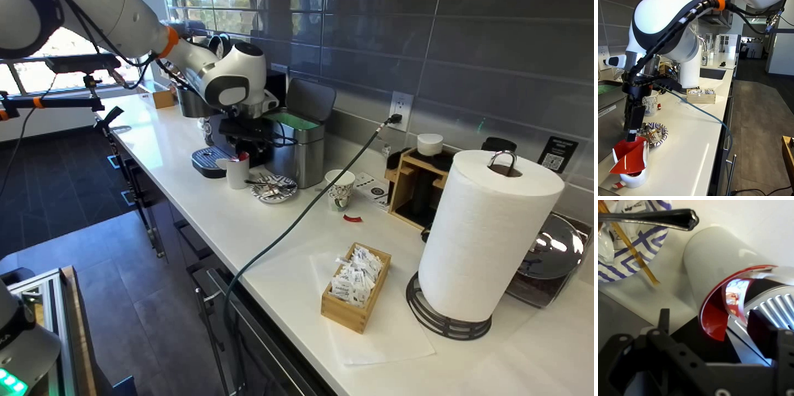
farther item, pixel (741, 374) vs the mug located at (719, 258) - the mug located at (719, 258)
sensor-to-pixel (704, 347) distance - 29.0 cm
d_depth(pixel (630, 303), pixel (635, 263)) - 7.0 cm
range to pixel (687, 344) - 31.3 cm
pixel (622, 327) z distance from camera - 24.9 cm
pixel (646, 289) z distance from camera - 27.3 cm
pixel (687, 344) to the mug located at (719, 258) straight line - 17.4 cm
